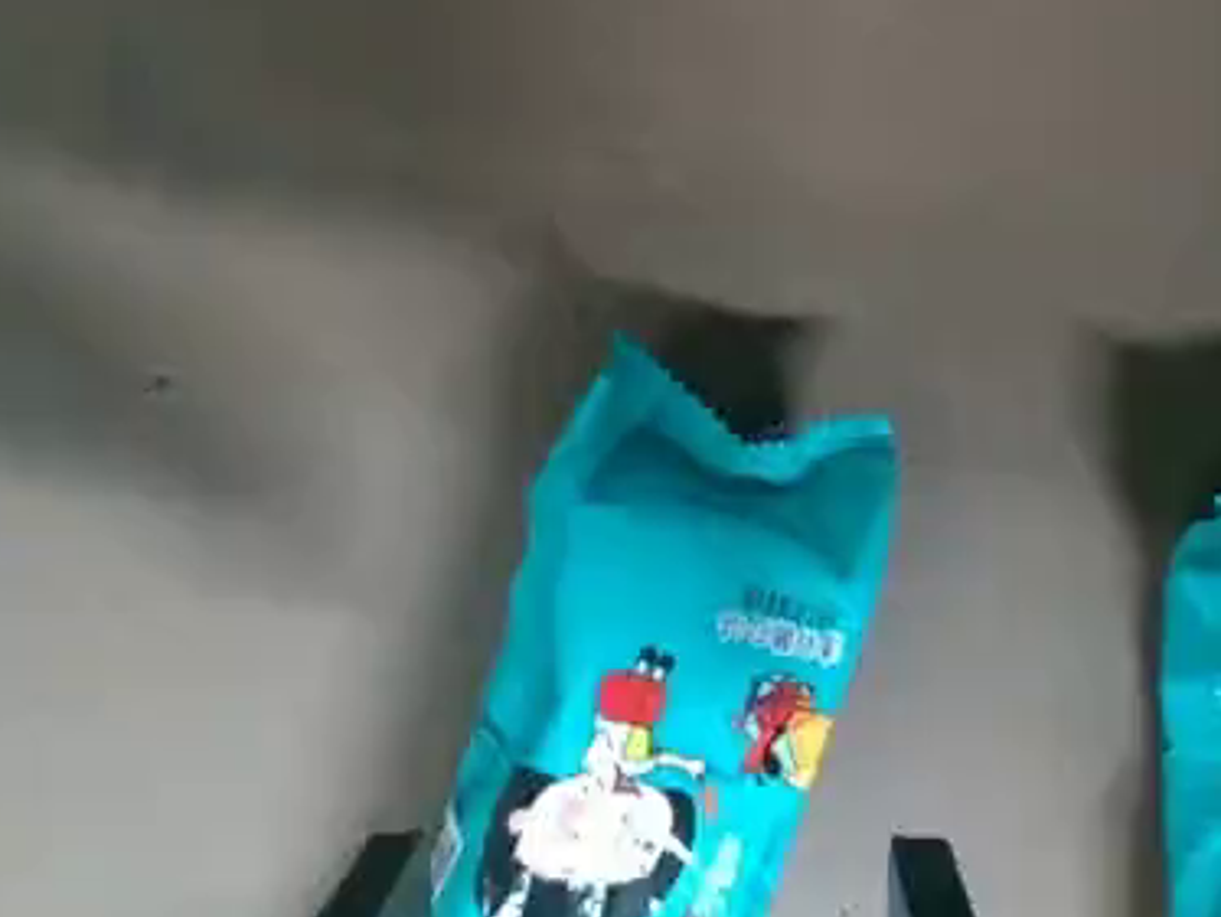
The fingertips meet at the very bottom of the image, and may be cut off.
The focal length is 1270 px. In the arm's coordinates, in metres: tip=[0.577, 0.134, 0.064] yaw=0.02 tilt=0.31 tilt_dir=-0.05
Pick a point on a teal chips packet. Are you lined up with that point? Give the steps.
Teal chips packet: pixel (651, 797)
Going straight down, the gripper lands at: (644, 841)
Gap right in the picture ≈ 0.002 m
Gap up in the picture ≈ 0.005 m
Picture right, in the arm's axes = (cos(yaw), sin(yaw)) = (cos(0.02), sin(0.02)) = (1.000, 0.020)
Picture up, in the arm's axes = (-sin(yaw), cos(yaw)) = (-0.020, 1.000)
Move = gap right · picture right + gap up · picture up = 0.002 · (1.000, 0.020) + 0.005 · (-0.020, 1.000) = (0.002, 0.005) m
New position = tip + move = (0.577, 0.134) + (0.002, 0.005) = (0.579, 0.139) m
Length of the move = √(0.002² + 0.005²) = 0.005 m
Lined up (within 0.02 m)? 0.005 < 0.02, so yes
